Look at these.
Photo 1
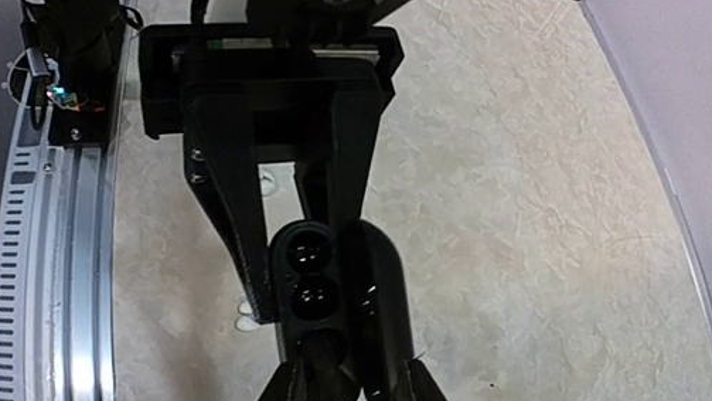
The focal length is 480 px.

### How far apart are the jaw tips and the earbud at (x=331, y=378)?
48mm.

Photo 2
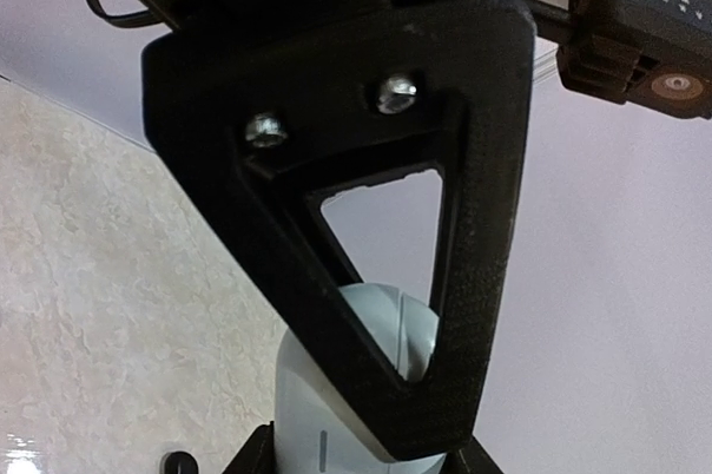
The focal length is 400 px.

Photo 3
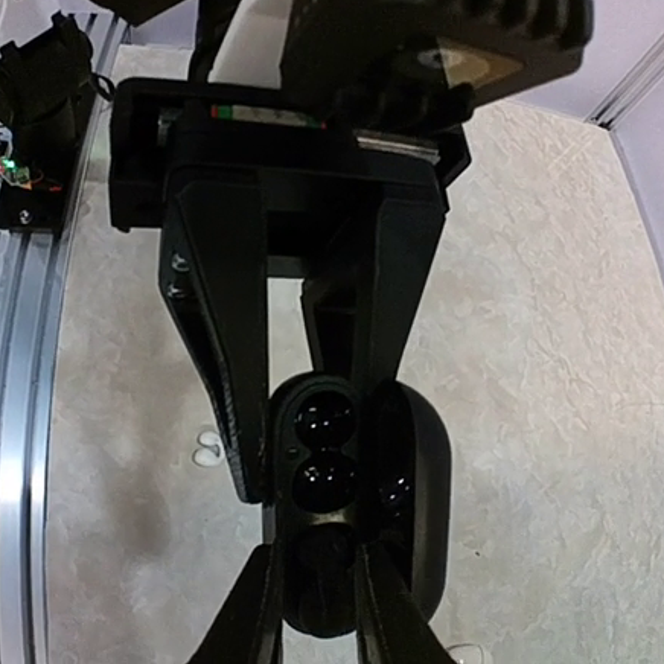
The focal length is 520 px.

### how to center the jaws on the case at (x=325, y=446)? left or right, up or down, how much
2mm to the right, 7mm up.

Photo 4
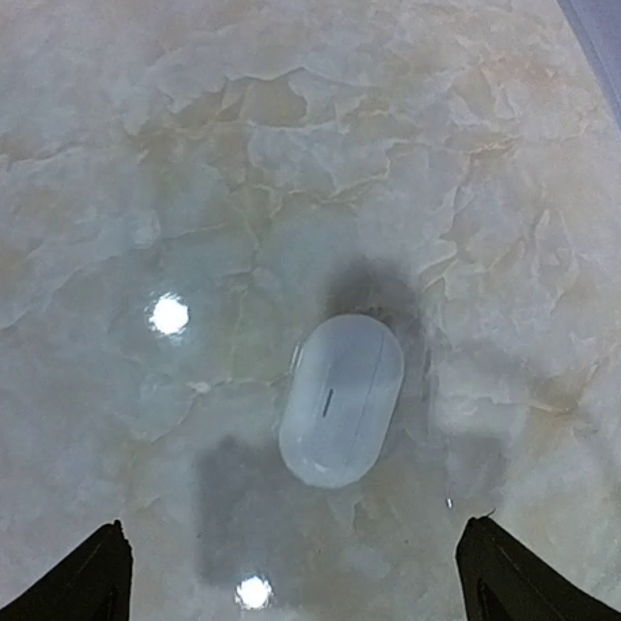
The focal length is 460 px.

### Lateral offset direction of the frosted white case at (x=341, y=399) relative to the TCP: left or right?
Right.

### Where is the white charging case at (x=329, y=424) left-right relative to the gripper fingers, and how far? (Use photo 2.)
6mm to the left.

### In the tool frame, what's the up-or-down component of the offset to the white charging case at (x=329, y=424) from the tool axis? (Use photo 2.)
21mm up.

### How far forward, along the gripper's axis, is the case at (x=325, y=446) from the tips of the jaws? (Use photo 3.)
29mm.

